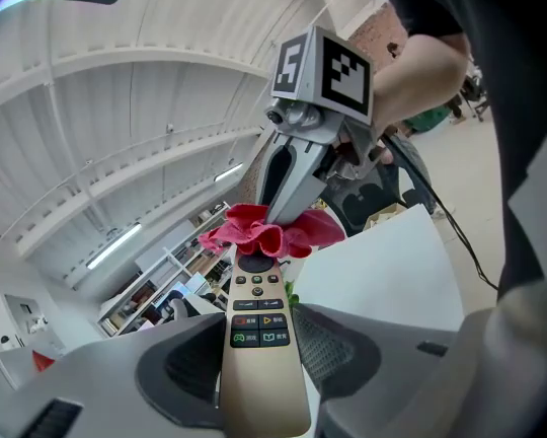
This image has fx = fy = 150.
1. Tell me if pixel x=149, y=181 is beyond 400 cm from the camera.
No
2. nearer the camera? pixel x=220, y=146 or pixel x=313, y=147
The closer one is pixel x=313, y=147.
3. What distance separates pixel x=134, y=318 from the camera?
Close to 164 cm.
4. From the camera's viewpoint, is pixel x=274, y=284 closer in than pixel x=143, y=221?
Yes
